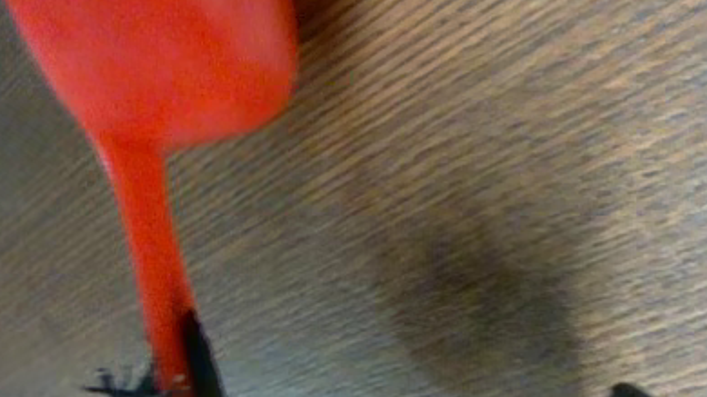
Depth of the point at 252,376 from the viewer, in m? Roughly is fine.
0.14 metres
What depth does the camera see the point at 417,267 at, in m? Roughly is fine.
0.12 metres
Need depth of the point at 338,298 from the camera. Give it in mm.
124 millimetres
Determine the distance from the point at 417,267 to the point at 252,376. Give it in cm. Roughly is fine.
5 centimetres
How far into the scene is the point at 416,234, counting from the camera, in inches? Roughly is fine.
4 inches
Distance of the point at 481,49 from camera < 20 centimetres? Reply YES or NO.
YES
